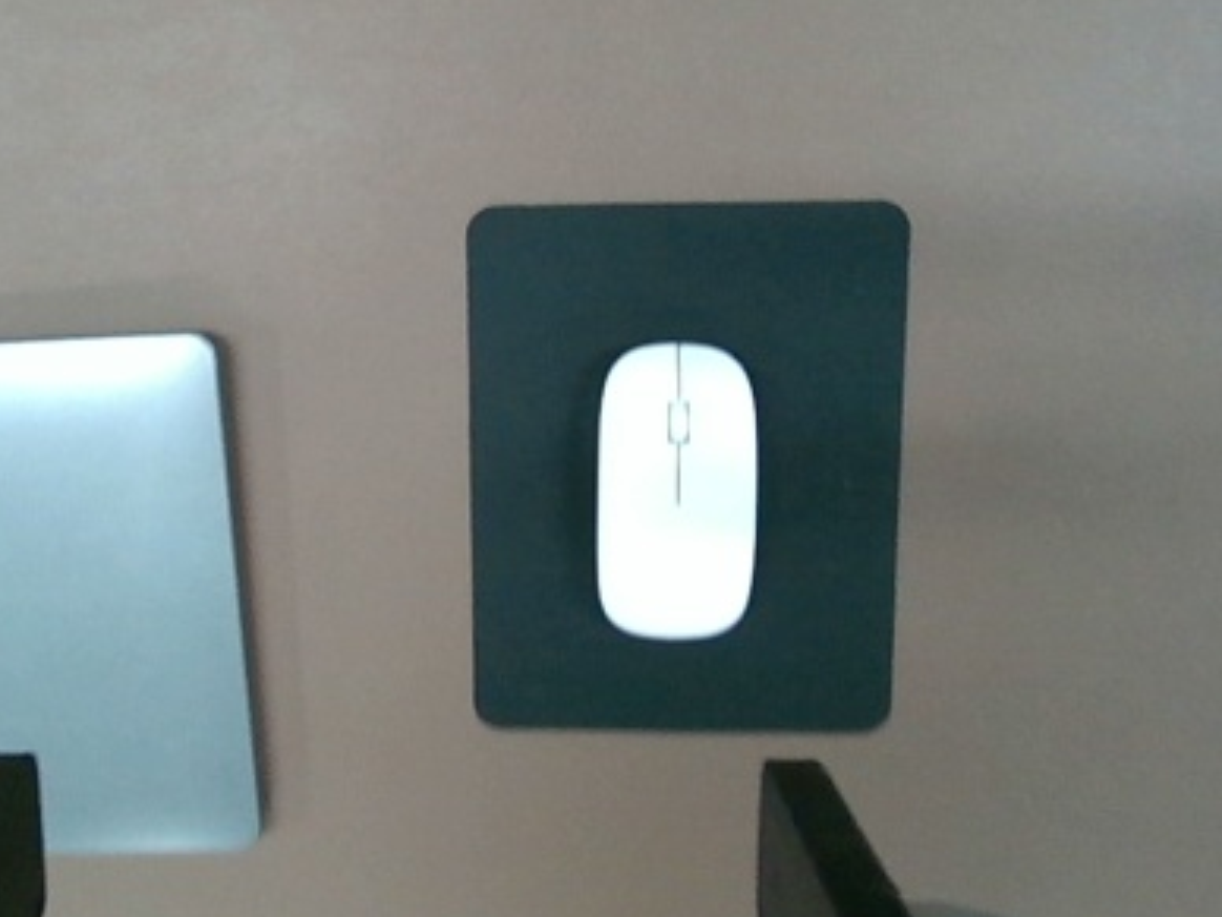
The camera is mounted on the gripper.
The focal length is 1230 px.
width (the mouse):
2 inches
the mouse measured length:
4 inches
